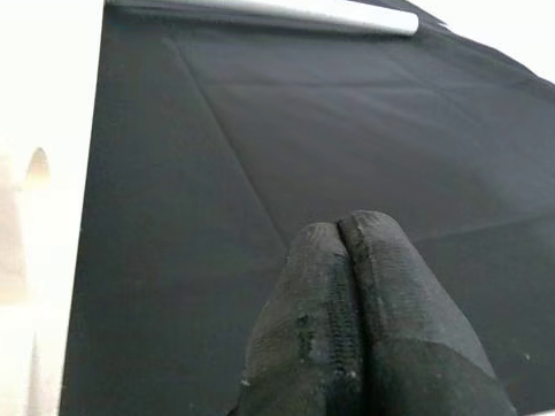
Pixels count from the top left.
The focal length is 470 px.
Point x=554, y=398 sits twenty-three centimetres from the camera.
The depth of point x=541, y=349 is twenty-six centimetres.
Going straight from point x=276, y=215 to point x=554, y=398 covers nineteen centimetres.
